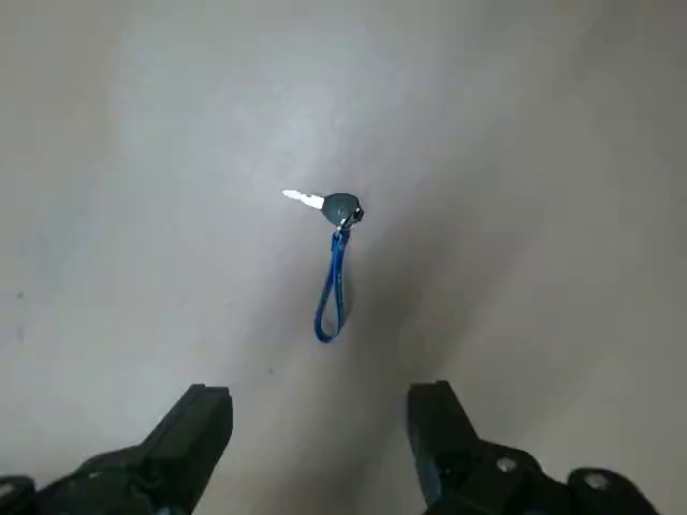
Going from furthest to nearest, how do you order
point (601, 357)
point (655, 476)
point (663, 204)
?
point (655, 476) > point (601, 357) > point (663, 204)

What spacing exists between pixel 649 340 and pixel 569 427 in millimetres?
108

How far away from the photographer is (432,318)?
36.3 centimetres

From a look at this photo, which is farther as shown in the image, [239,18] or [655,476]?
[655,476]

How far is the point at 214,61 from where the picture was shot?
31.9 cm

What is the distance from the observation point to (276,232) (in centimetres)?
34.5

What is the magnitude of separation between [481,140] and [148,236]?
0.933 feet

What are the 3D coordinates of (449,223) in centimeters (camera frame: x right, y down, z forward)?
(8.5, -3.2, 34.7)

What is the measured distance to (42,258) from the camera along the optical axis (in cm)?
34.5

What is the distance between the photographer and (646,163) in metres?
0.34

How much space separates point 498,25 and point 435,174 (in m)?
0.12

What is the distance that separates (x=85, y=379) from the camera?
366 millimetres

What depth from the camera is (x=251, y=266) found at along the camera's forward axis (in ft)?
1.15

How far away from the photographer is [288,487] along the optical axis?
1.285 ft

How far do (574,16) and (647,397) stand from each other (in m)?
0.34

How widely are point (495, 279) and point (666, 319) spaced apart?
162 millimetres

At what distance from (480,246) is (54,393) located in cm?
39.8

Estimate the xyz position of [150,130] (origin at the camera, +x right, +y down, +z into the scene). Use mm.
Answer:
(-156, -105, 327)

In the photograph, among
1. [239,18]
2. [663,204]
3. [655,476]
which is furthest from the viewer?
[655,476]

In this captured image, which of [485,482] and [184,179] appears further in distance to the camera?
[184,179]

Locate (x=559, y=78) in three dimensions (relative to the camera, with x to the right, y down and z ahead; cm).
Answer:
(16.9, -14.5, 32.6)

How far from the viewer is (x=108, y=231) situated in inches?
13.46
